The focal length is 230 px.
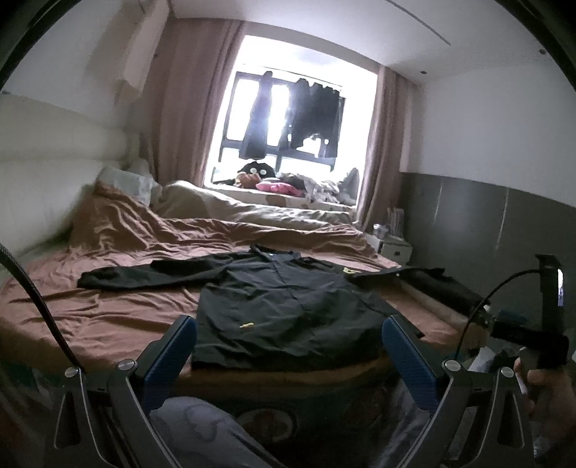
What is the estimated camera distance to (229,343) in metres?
0.390

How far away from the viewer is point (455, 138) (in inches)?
58.97

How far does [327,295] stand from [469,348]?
469 millimetres

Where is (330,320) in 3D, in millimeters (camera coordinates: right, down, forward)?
(106, 216, 532)

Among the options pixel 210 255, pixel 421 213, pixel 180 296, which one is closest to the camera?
pixel 180 296

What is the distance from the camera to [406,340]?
8.4 cm

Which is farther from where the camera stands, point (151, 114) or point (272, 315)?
point (151, 114)

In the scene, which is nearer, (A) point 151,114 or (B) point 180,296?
(B) point 180,296

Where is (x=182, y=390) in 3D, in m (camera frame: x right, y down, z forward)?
(-0.186, 0.271, 0.298)

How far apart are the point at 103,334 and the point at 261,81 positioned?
2.569 m

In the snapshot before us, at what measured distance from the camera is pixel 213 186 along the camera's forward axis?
200.7 cm

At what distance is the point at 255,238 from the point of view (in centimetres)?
117.5

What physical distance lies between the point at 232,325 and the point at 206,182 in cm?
176.6

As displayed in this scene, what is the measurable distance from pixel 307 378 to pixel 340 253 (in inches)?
35.59

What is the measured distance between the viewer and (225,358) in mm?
350

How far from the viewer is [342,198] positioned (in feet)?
8.081

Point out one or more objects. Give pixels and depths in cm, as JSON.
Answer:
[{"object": "bed", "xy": [101, 319], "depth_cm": 35.2}, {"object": "black shirt", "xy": [286, 307], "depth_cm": 56.2}]

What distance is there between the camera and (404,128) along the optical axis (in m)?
2.084
